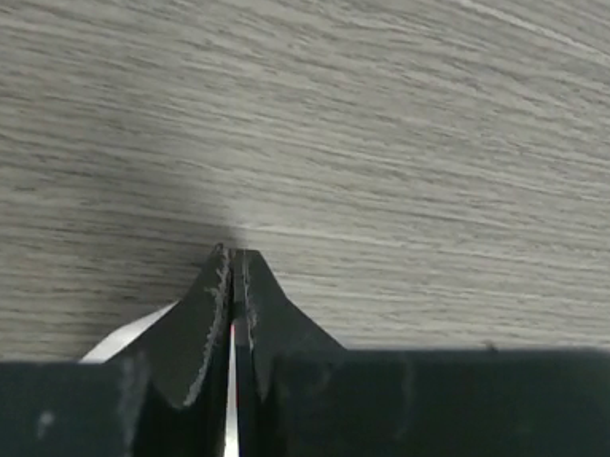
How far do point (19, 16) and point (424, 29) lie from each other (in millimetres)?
102

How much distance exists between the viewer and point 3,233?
0.426 feet

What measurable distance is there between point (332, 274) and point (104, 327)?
60 millimetres

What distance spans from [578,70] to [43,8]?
0.507 feet

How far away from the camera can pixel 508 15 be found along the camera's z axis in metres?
0.18

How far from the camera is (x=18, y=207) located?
130 mm

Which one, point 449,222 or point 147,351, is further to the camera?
point 449,222

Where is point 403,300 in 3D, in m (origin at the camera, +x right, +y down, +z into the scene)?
(0.027, 0.020, 0.180)

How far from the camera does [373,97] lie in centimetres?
16.4

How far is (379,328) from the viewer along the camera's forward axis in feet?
0.58

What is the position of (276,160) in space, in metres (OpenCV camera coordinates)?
(-0.007, -0.017, 0.155)

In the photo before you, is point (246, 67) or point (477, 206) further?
point (477, 206)

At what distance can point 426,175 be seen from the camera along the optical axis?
17.6 centimetres

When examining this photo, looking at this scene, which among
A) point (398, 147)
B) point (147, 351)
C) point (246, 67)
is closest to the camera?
point (147, 351)

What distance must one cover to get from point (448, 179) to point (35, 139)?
110mm

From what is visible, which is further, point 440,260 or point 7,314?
point 440,260

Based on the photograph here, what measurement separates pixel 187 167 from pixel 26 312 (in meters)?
0.05

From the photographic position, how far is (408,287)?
180mm

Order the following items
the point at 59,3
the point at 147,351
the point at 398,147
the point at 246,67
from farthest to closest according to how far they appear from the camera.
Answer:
the point at 398,147
the point at 246,67
the point at 59,3
the point at 147,351

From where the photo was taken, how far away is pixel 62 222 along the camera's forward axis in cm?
13.5

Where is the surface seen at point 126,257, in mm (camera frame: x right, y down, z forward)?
(-41, 7, 143)

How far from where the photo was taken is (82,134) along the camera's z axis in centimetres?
13.3

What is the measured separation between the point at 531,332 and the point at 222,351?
5.69 inches
